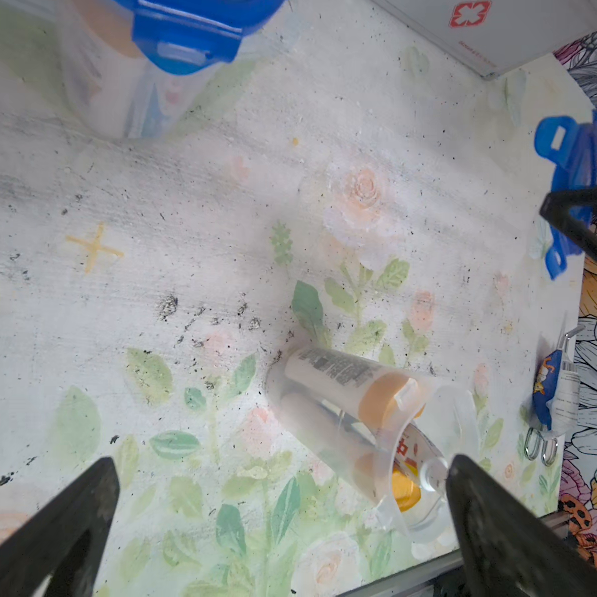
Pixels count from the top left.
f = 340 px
The forward distance from the fingertips along the gripper's axis to the lid at column 189, row 33 is 0.065 metres.
The off-center distance of the lid at column 189, row 33 from the gripper centerline is 0.031 metres to the left.
